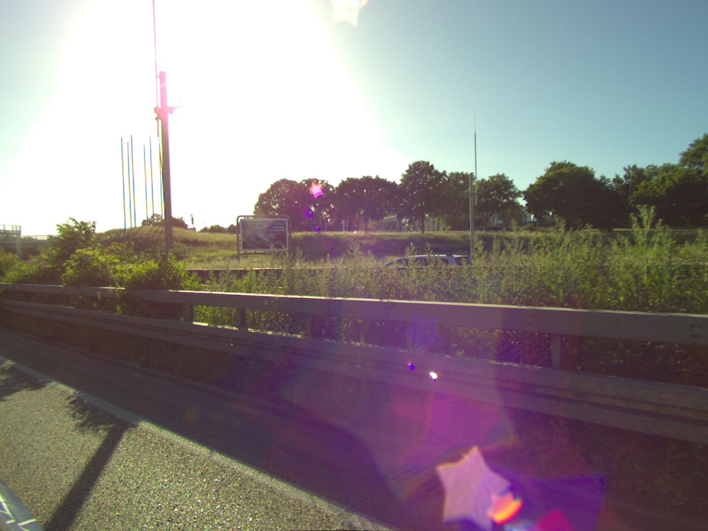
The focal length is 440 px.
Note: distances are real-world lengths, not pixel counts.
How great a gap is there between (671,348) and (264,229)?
68.6 metres

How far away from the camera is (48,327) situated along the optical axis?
9.48 meters

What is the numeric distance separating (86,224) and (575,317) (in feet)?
44.0

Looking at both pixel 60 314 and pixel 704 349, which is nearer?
pixel 704 349

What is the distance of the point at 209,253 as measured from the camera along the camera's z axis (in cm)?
7705

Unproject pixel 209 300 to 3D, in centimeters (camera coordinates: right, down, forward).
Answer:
(-199, 47, 603)

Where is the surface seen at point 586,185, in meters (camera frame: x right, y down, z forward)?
(32.39, -10.88, 62.49)

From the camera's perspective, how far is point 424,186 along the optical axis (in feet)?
259

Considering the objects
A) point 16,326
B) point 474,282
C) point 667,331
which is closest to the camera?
point 667,331

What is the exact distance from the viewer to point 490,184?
7302 centimetres

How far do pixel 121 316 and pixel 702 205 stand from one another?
223 feet

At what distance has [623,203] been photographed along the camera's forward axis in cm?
6270

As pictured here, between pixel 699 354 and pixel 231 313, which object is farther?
pixel 231 313

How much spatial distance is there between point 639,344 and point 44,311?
11.3 meters

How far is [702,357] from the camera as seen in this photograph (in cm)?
351

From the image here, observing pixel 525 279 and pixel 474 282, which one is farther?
pixel 474 282

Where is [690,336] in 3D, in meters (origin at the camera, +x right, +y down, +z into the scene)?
(2.11, 0.43, 2.84)

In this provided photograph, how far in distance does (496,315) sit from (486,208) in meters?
71.7

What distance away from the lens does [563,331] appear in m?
3.40

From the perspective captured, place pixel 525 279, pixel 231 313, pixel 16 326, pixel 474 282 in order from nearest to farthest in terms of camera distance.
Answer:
1. pixel 525 279
2. pixel 474 282
3. pixel 231 313
4. pixel 16 326

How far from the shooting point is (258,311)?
246 inches

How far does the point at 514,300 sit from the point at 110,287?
24.6 feet

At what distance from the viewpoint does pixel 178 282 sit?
7252mm
